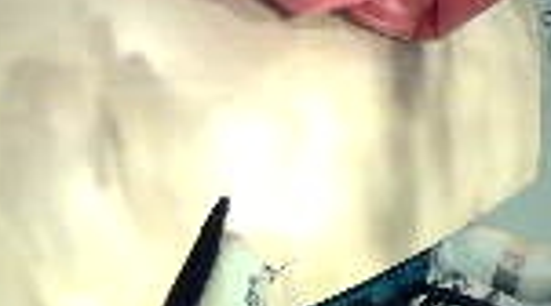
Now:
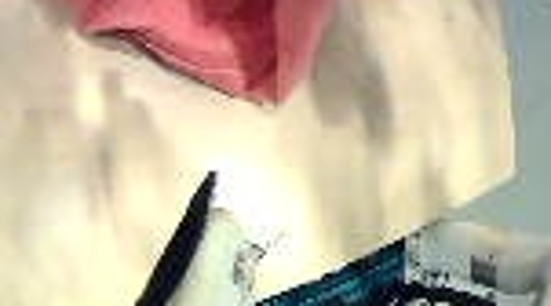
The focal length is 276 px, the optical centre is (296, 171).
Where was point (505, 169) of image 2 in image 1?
[529, 170]
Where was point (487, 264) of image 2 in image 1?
[510, 273]
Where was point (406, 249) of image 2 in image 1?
[433, 251]
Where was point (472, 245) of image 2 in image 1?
[498, 254]
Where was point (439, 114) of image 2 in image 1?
[477, 120]
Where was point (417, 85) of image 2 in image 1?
[460, 91]
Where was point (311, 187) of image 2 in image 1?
[356, 201]
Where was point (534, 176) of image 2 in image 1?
out of view
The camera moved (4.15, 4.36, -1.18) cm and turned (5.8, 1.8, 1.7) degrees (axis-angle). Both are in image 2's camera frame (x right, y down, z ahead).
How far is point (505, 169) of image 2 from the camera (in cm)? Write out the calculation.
Same point in image 1: (529, 170)
Lens distortion: too large to triangulate
Estimated depth ≈ 56.1 cm
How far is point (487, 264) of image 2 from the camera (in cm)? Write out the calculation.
Same point in image 1: (510, 273)
Lens distortion: too large to triangulate
Estimated depth ≈ 33.9 cm
